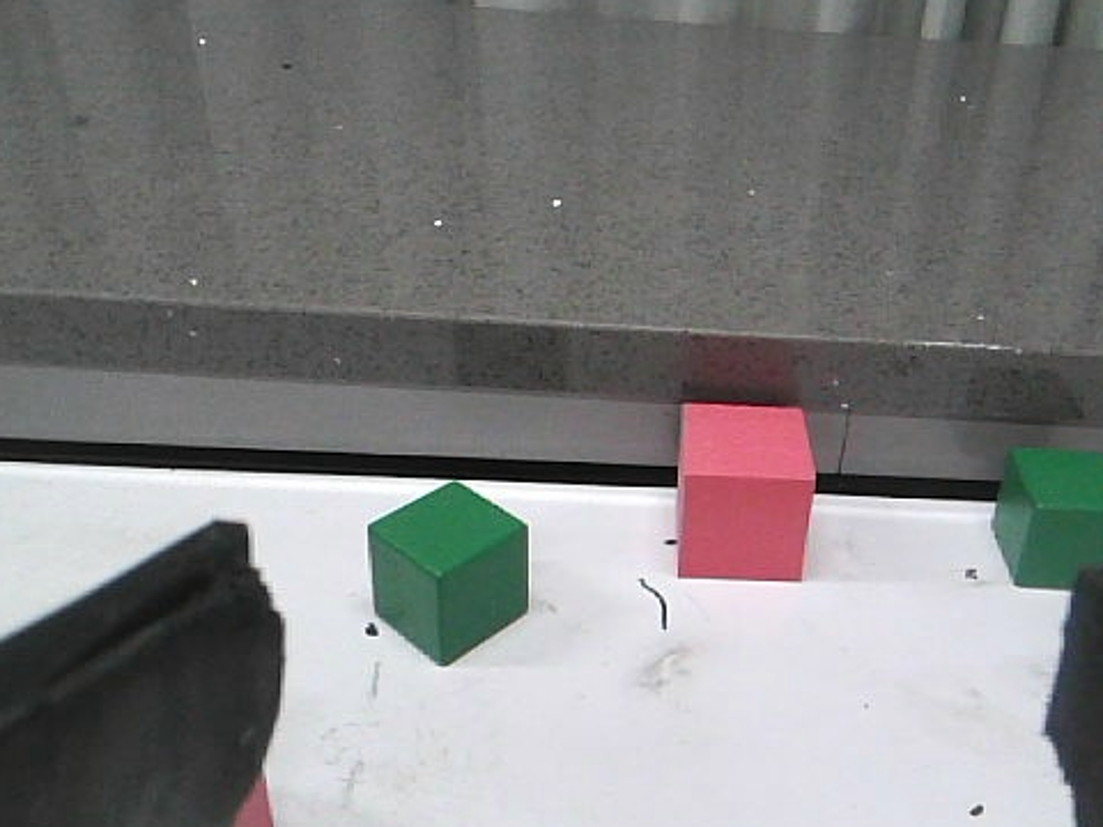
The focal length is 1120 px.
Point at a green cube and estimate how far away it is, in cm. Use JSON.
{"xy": [449, 554], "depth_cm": 45.7}
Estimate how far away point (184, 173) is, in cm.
66.1
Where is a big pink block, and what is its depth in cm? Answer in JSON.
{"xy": [745, 474], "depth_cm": 50.0}
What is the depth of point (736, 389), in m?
0.559
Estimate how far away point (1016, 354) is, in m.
0.549
